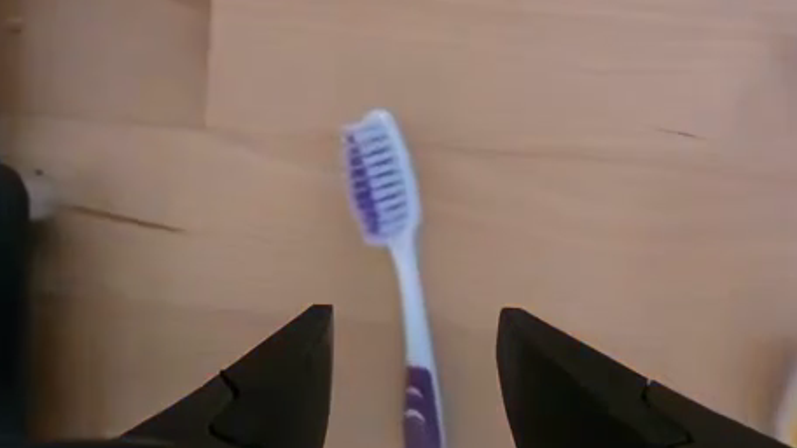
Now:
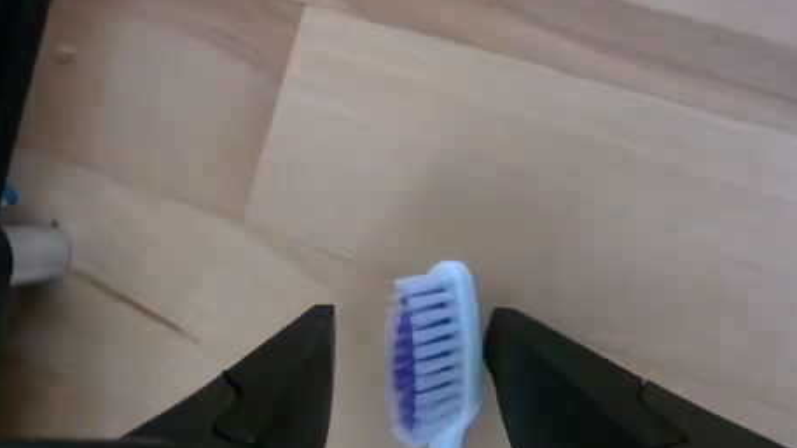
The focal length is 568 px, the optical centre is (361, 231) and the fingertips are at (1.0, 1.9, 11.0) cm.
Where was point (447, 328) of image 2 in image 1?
[385, 155]
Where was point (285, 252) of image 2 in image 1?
[247, 143]
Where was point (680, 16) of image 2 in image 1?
out of view
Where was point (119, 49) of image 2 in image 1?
[59, 11]
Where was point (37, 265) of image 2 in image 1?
[38, 206]
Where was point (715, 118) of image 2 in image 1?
out of view
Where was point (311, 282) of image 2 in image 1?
[275, 161]
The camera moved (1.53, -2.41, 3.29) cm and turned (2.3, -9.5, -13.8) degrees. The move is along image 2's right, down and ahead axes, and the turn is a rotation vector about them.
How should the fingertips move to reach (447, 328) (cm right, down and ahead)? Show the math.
Match in image 1: (385, 155)
Lens distortion: small
Without the rotation = (385, 155) rotated by (-2.3, 9.5, 13.8) degrees = (495, 196)
Shift in y = 196 - 328 = -132 px
Pixels from centre = 196 - 231 = -35 px
Depth = (focal length · move down - pixels from centre · move ahead) / shift = (568 · (-2.41) - (-35) · 3.29) / (-132) = (-1368.88 - (-115.15)) / (-132) = -1253.73 / (-132) = 9.5 cm
Right of the camera = (x - centre x) · depth / focal length = (447 - 361) · 9.5 / 568 = 1.4 cm
Down from the camera = (y - centre y) · depth / focal length = (328 - 231) · 9.5 / 568 = 1.6 cm
From the fingertips = (right, down, depth) - fingertips = (1.4, 1.6, 9.5) - (1.0, 1.9, 11.0) = (0.4, -0.3, -1.5) cm
Between the fingers? yes
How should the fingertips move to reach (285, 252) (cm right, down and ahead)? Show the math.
Match in image 1: (247, 143)
Lens distortion: small
Without the rotation = (247, 143) rotated by (-2.3, 9.5, 13.8) degrees = (363, 154)
Shift in y = 154 - 252 = -98 px
Pixels from centre = 154 - 231 = -77 px
Depth = (focal length · move down - pixels from centre · move ahead) / shift = (568 · (-2.41) - (-77) · 3.29) / (-98) = (-1368.88 - (-253.33)) / (-98) = -1115.55 / (-98) = 11.4 cm
Right of the camera = (x - centre x) · depth / focal length = (285 - 361) · 11.4 / 568 = -1.5 cm
Down from the camera = (y - centre y) · depth / focal length = (252 - 231) · 11.4 / 568 = 0.4 cm
From the fingertips = (right, down, depth) - fingertips = (-1.5, 0.4, 11.4) - (1.0, 1.9, 11.0) = (-2.5, -1.5, 0.4) cm
Between the fingers? maybe
